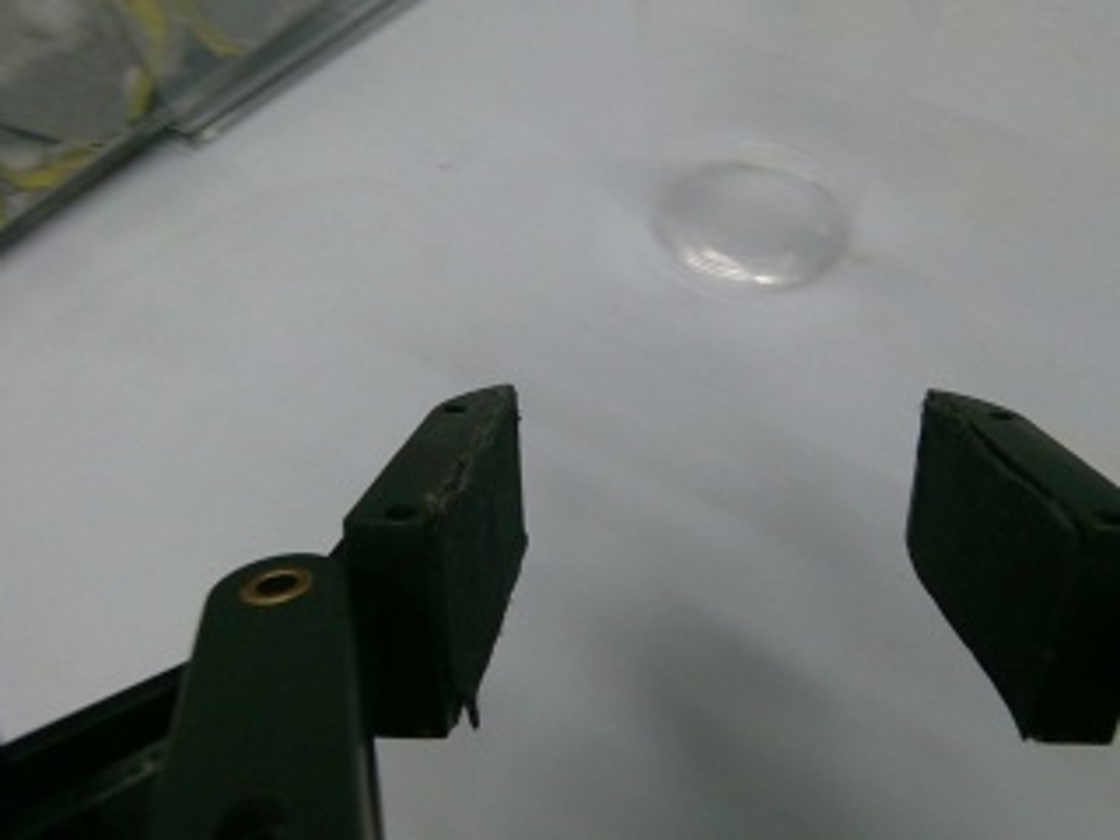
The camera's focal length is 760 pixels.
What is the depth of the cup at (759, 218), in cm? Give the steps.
Physical span: about 5.0 cm
Opposite edges: (652, 218), (848, 218)
Apparent span = 848 - 652 = 196 px
Depth = focal length * physical span / apparent span = 760 * 5.0 / 196 = 19.4 cm
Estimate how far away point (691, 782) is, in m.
0.121
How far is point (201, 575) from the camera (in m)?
0.138
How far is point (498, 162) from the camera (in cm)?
20.4
